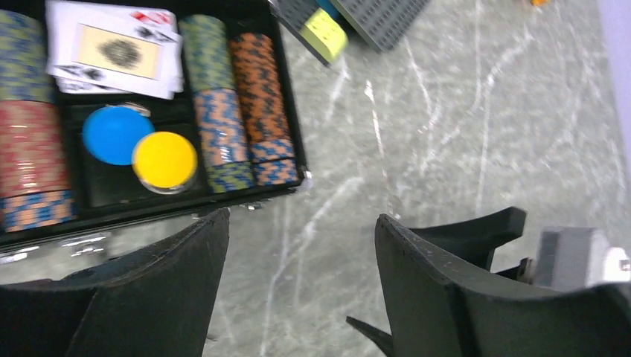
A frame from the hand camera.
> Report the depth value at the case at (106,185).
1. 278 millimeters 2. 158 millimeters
1.
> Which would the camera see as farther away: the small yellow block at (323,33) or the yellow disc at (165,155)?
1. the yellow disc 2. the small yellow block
2.
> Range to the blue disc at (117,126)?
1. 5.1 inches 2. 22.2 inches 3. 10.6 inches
3.
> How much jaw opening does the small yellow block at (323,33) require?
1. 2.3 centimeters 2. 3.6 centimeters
2.
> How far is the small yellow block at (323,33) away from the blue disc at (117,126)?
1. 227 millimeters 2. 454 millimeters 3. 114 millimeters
1.
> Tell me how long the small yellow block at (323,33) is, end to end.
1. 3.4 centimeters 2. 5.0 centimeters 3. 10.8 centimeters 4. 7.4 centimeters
2.
